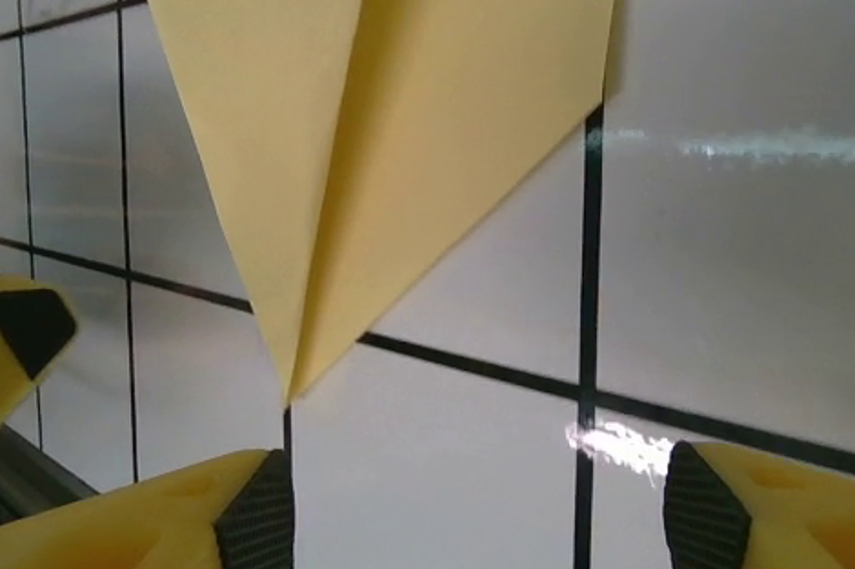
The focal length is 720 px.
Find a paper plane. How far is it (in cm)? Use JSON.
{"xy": [401, 29], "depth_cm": 17.0}
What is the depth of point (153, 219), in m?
0.26
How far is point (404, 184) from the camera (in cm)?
17.2
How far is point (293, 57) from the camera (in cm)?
15.8
